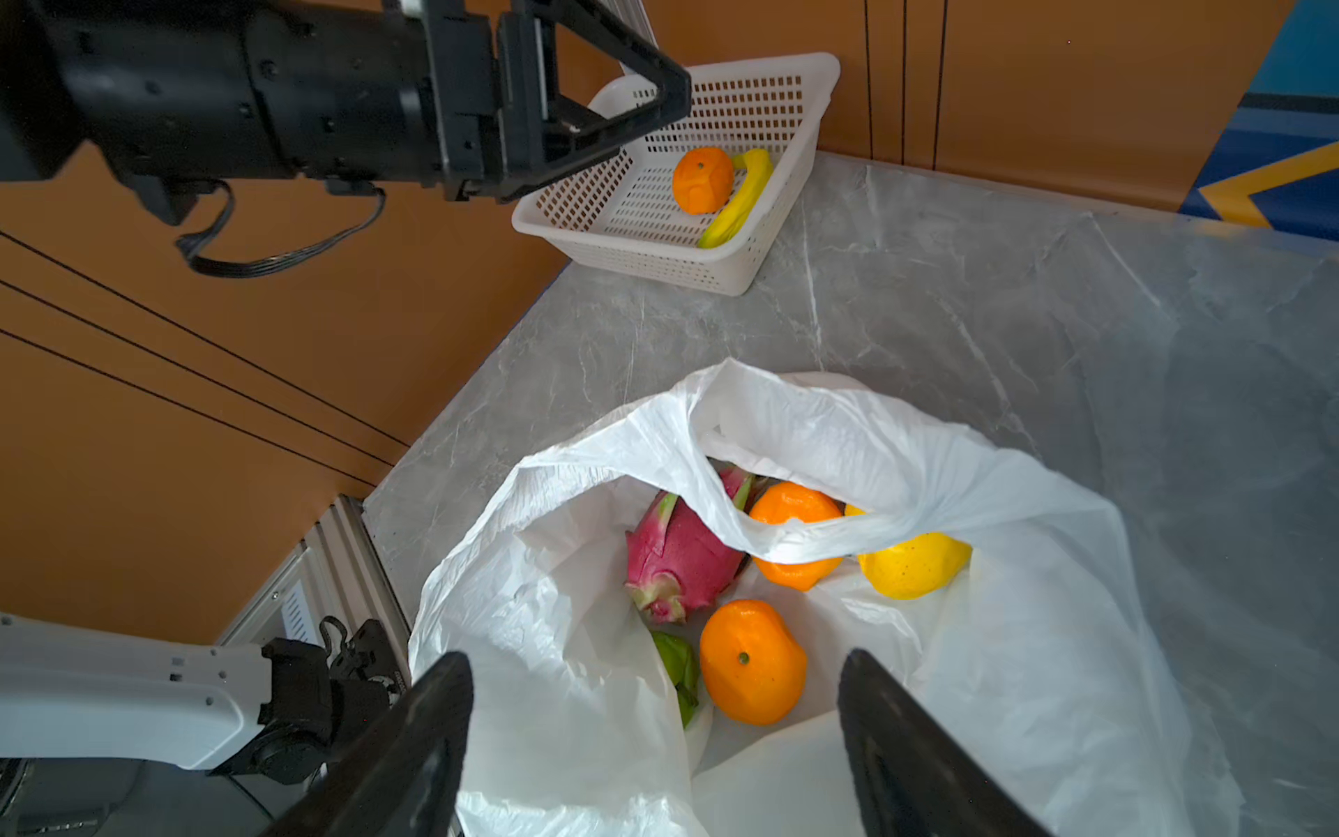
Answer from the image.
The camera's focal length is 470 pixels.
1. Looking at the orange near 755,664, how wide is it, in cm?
Somewhere near 6.8 cm.
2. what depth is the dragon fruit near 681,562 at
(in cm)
About 34.3 cm.
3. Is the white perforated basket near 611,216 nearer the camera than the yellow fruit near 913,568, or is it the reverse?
The yellow fruit sits closer.
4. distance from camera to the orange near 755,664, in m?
Around 0.316 m.
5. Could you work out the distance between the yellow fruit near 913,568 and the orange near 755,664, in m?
About 0.118 m, straight-line.
